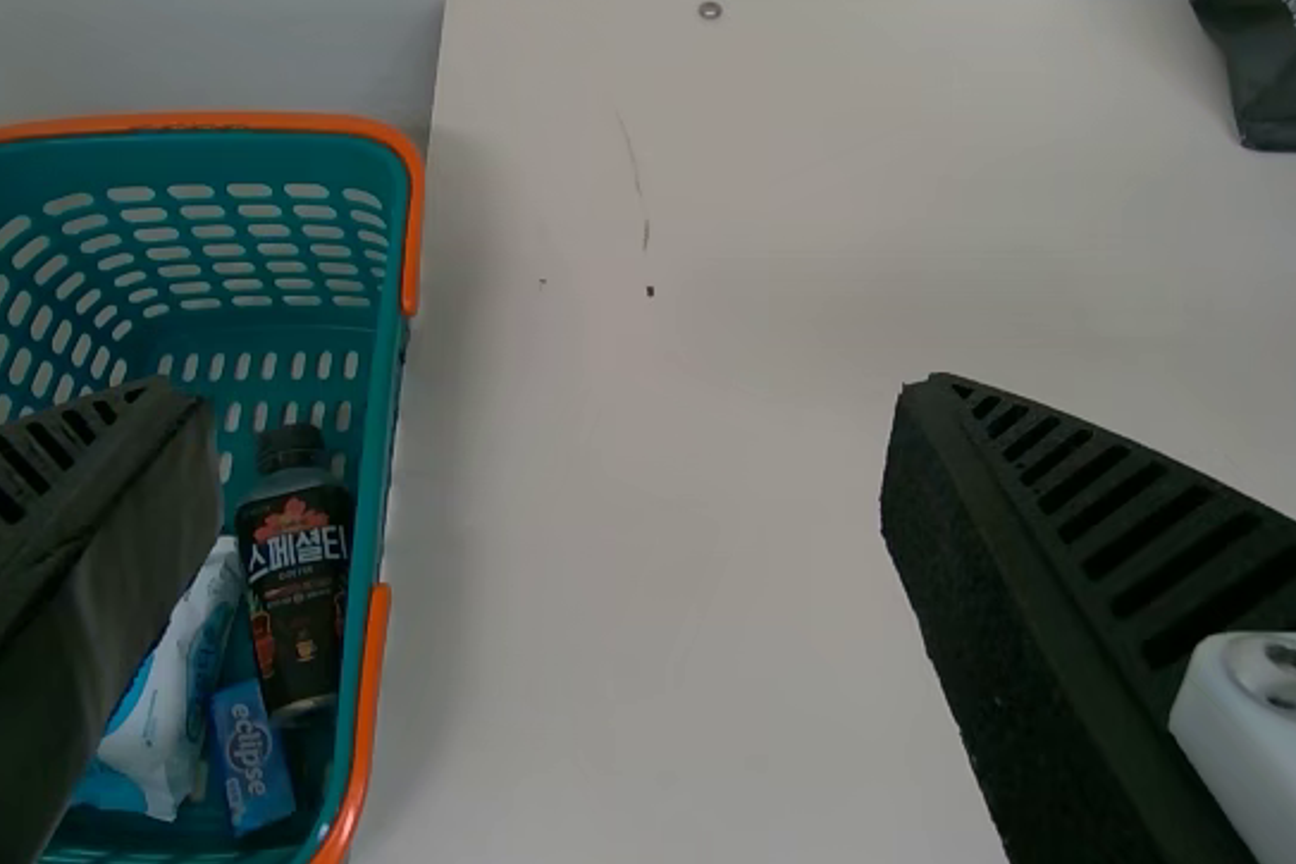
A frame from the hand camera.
From the lens, the small blue box is about 50.1 cm away.
From the lens, the white-and-blue packet is about 48.4 cm away.
From the lens, the coffee bottle is about 49.9 cm away.
Judging from the image, the small blue box is about 7.5 cm long.
